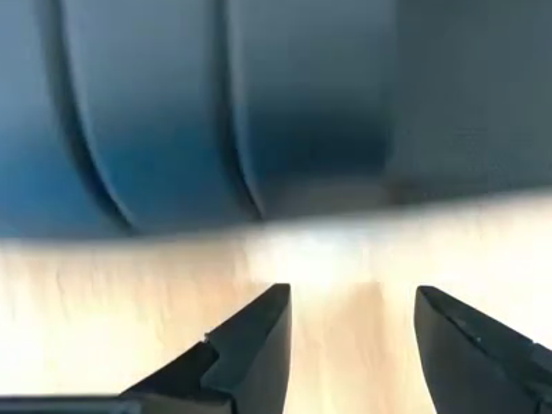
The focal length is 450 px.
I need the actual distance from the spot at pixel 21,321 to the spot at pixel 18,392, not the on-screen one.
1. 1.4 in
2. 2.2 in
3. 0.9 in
1
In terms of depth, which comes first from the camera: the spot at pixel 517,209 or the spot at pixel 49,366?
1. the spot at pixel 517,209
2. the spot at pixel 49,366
2
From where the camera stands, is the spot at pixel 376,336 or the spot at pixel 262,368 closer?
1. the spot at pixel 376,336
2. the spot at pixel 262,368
2
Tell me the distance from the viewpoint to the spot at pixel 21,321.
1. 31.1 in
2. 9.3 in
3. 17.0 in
2
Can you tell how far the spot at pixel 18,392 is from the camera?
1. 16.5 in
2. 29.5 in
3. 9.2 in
3
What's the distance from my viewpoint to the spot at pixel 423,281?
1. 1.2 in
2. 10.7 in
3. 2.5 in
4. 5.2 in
2
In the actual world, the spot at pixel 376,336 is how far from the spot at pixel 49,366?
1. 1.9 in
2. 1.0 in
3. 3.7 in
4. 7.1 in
4
